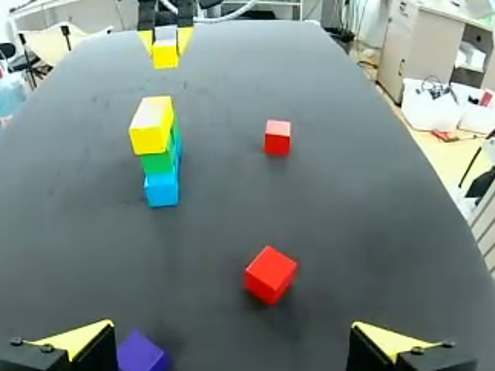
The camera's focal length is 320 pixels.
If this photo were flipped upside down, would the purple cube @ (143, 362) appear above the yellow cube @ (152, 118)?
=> yes
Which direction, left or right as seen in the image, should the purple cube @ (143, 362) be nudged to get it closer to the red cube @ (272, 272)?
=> right
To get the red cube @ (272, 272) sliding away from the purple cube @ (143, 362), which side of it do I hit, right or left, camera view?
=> left
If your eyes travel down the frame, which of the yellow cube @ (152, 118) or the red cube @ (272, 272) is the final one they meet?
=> the red cube
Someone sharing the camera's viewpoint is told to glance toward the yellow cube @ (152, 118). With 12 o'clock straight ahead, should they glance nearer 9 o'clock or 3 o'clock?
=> 9 o'clock
